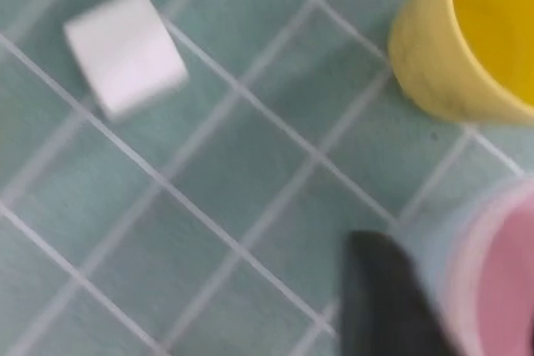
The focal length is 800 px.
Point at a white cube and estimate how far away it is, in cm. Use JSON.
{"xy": [128, 57], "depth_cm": 29.8}
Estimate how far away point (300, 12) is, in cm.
33.9
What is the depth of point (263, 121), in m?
0.329
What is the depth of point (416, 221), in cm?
32.2
